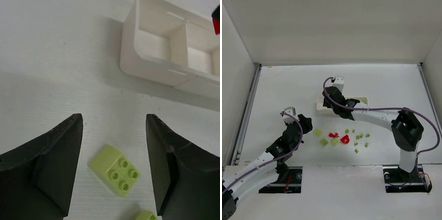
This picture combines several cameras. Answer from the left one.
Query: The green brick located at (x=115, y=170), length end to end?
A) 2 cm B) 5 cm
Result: B)
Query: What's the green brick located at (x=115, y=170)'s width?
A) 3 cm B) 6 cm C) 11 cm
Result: A)
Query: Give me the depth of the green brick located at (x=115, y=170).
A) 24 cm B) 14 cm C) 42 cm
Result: A)
